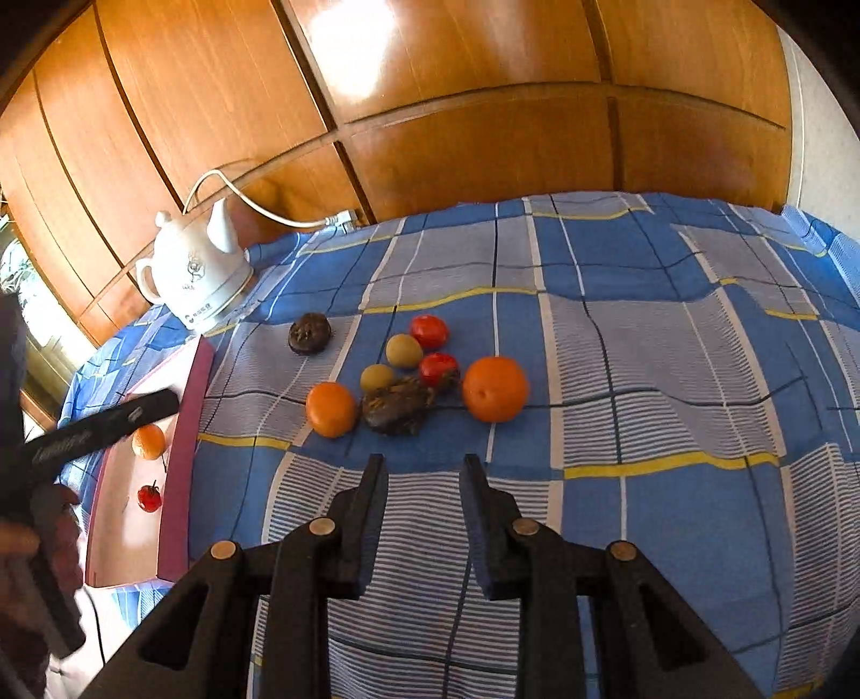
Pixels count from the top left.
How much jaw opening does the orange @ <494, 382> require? About 3.8 cm.
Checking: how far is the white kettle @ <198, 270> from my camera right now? About 36.4 cm.
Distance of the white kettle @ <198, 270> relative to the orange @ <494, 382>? About 42.3 cm.
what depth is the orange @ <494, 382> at About 18.1 cm.
